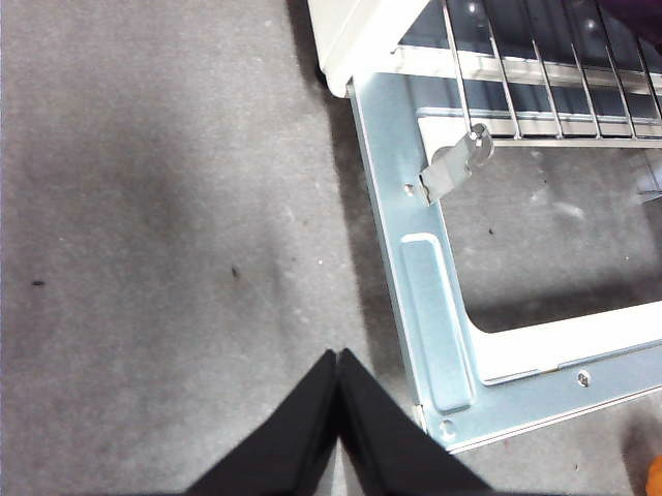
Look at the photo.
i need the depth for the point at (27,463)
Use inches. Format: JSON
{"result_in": 6.5}
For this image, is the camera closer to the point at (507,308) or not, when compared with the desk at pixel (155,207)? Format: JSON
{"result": false}
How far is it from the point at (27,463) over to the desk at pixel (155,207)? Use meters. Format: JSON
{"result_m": 0.106}
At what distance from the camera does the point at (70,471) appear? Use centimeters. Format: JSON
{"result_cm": 16.9}
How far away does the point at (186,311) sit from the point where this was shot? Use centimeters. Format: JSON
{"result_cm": 19.8}
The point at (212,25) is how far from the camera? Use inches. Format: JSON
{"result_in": 9.4}
